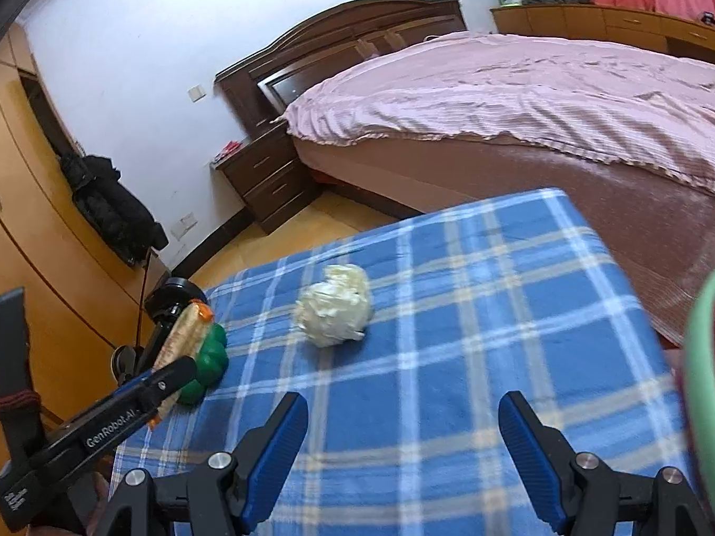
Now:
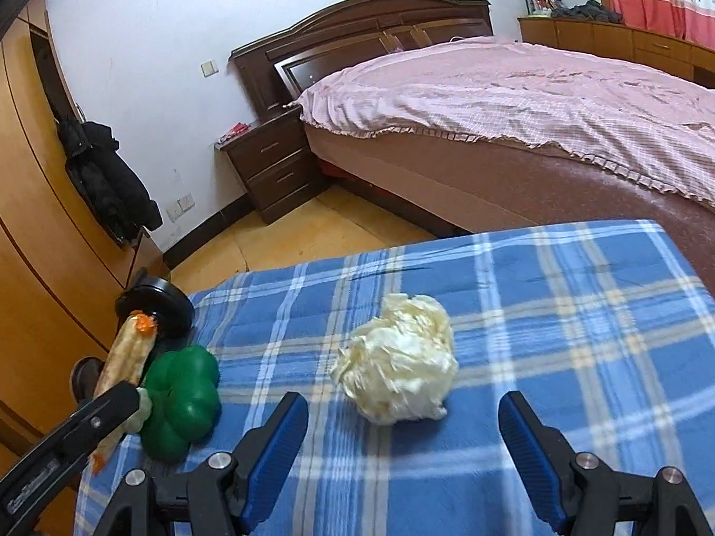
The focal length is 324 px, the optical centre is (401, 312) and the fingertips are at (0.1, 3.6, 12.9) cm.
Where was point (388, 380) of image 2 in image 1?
[317, 311]
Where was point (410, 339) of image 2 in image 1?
[331, 286]
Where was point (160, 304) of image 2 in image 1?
[182, 297]
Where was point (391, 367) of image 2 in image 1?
[318, 302]
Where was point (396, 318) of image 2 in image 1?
[327, 278]
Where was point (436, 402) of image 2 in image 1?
[353, 326]
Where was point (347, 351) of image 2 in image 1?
[301, 303]
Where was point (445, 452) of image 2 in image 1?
[364, 362]
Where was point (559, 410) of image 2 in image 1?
[441, 329]
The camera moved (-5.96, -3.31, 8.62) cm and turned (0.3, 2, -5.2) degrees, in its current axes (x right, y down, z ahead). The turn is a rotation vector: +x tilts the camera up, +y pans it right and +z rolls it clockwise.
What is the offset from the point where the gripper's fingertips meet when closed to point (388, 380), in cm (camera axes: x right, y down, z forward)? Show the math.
Match in image 1: (317, 311)
Lens distortion: small
Corrected for the turn = (317, 311) rotated by (-0.3, -2, 5.2) degrees = (305, 304)
Disparity in x = 305 - 388 = -83 px
Pixels from centre = 305 - 401 = -96 px
Depth = (focal length * move right - pixels from centre * move ahead) / disparity = (324 * (-5.96) - (-96) * 8.62) / (-83) = (-1931.04 - (-827.52)) / (-83) = -1103.52 / (-83) = 13.3 cm
Right of the camera = (x - centre x) * depth / focal length = (388 - 401) * 13.3 / 324 = -0.5 cm
Down from the camera = (y - centre y) * depth / focal length = (380 - 312) * 13.3 / 324 = 2.8 cm
From the fingertips = (right, down, depth) - fingertips = (-0.5, 2.8, 13.3) - (0.1, 3.6, 12.9) = (-0.6, -0.8, 0.4) cm
Between the fingers? maybe
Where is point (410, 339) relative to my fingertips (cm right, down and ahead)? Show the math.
Match in image 1: (331, 286)
Lens distortion: small
Corrected for the turn = (331, 286) rotated by (-0.3, -2, 5.2) degrees = (322, 281)
Disparity in x = 322 - 410 = -88 px
Pixels from centre = 322 - 401 = -79 px
Depth = (focal length * move right - pixels from centre * move ahead) / disparity = (324 * (-5.96) - (-79) * 8.62) / (-88) = (-1931.04 - (-680.98)) / (-88) = -1250.06 / (-88) = 14.2 cm
Right of the camera = (x - centre x) * depth / focal length = (410 - 401) * 14.2 / 324 = 0.4 cm
Down from the camera = (y - centre y) * depth / focal length = (339 - 312) * 14.2 / 324 = 1.2 cm
From the fingertips = (right, down, depth) - fingertips = (0.4, 1.2, 14.2) - (0.1, 3.6, 12.9) = (0.3, -2.4, 1.3) cm
Between the fingers? no
